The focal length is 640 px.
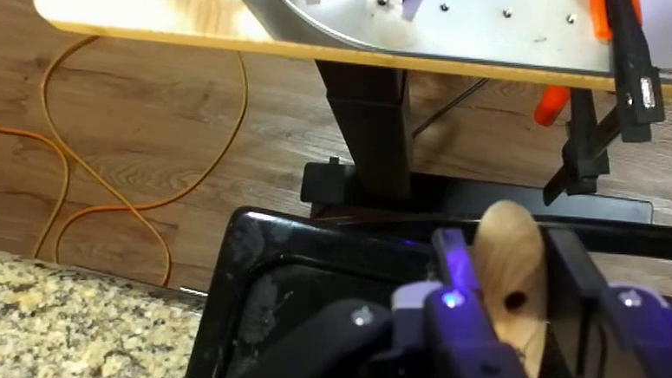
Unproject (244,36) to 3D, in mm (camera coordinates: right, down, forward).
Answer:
(-59, -99, 429)

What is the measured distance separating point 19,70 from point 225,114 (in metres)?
0.472

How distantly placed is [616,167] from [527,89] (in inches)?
9.66

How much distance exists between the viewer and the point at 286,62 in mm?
1399

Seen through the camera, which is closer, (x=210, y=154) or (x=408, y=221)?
(x=408, y=221)

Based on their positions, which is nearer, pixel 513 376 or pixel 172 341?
pixel 513 376

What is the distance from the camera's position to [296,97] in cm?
137.8

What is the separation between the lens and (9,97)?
146.0 cm

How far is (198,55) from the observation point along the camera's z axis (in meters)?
1.428

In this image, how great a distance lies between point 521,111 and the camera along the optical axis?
51.31 inches

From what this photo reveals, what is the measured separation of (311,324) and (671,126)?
4.463 feet

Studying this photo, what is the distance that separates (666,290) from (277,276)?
1.095 metres

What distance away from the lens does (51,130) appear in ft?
4.691

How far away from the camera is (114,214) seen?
137.3 cm

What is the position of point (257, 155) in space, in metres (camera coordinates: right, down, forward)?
(-0.163, -0.069, 1.362)

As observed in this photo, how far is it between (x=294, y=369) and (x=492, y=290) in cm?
7.2

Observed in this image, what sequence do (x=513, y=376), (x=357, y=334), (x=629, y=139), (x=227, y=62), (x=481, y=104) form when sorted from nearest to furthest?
(x=513, y=376) < (x=357, y=334) < (x=629, y=139) < (x=481, y=104) < (x=227, y=62)

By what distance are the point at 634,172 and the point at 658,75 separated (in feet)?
3.305

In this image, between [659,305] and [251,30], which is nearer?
[659,305]

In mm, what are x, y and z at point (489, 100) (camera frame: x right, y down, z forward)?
(323, -187, 1320)

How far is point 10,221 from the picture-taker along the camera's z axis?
55.08 inches

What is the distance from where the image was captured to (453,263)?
0.144m

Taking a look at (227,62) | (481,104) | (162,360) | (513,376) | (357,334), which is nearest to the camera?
(513,376)
